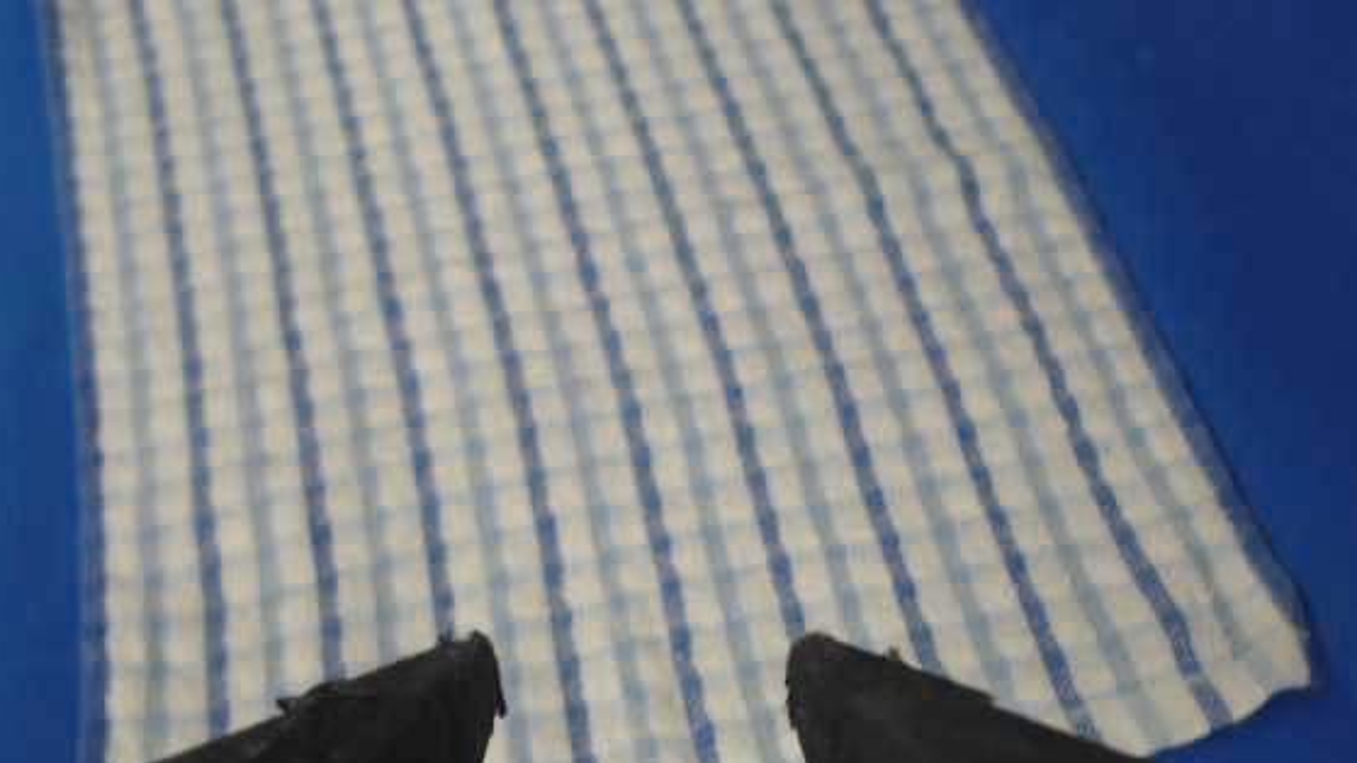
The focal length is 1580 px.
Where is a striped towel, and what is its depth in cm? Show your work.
Pixel: (645, 341)
Edges: (85, 478), (1192, 417)
Apparent size = √((1192 − 85)² + (478 − 417)²) = 1109 px
Real size ≈ 26.8 cm
Depth = focal length × real size ÷ apparent size = 1580 × 26.8 ÷ 1109 = 38.2 cm
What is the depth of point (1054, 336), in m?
0.393
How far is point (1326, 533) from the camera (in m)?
0.359
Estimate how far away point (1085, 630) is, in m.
0.348
